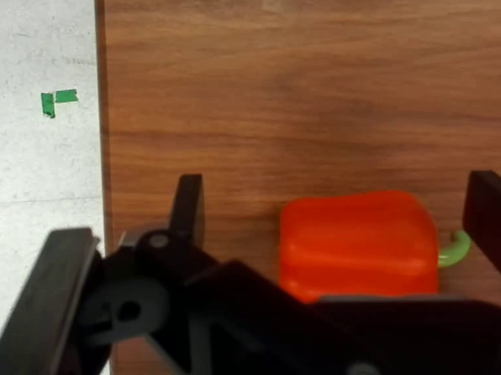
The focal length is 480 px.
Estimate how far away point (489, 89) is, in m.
0.20
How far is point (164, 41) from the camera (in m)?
0.20
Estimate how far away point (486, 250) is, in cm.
14.8
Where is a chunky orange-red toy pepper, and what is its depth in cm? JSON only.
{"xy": [358, 243], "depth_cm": 16.9}
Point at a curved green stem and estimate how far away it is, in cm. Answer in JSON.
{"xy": [455, 250], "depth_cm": 20.4}
